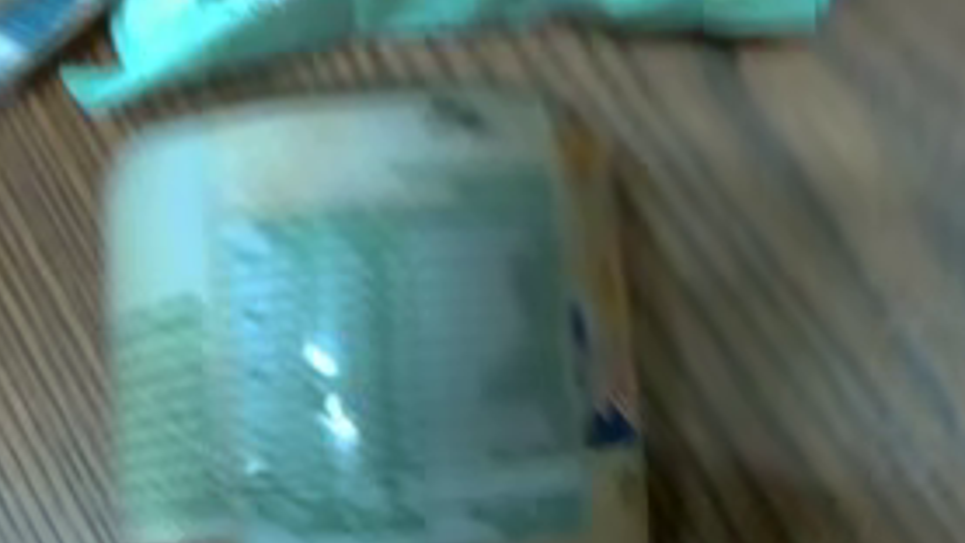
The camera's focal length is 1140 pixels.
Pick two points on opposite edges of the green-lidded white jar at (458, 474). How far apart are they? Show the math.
True size ≈ 5.9 cm
Endpoints: (123, 497), (641, 463)
Apparent size = √((641 - 123)² + (497 - 463)²) = 519 px
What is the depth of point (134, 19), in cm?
18.2
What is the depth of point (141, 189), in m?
0.129
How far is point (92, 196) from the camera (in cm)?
20.0
